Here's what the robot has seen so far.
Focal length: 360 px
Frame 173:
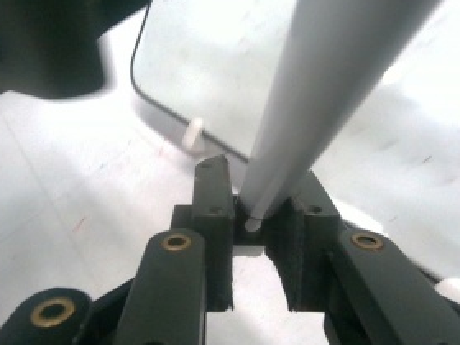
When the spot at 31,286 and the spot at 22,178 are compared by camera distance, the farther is the spot at 22,178.
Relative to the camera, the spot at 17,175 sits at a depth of 0.320 m.
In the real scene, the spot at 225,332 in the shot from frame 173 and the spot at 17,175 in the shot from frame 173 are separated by 0.250 m, point to point.
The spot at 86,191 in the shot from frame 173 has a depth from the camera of 0.283 m.
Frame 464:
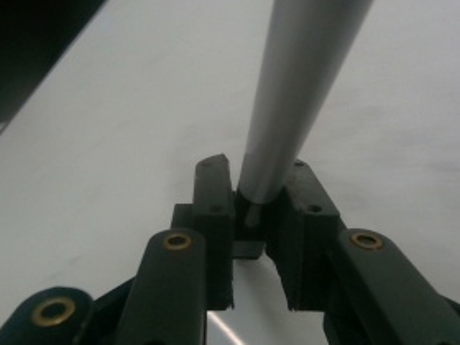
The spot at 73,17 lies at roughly 0.236 m from the camera.
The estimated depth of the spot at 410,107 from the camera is 0.117 m.
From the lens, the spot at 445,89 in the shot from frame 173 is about 0.147 m away.
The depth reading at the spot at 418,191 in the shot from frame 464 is 0.106 m.
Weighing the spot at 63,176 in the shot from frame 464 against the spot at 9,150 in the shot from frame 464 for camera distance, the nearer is the spot at 63,176 in the shot from frame 464.
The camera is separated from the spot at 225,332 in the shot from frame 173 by 0.183 m.
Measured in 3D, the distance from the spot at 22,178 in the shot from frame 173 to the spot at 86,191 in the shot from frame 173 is 0.080 m.
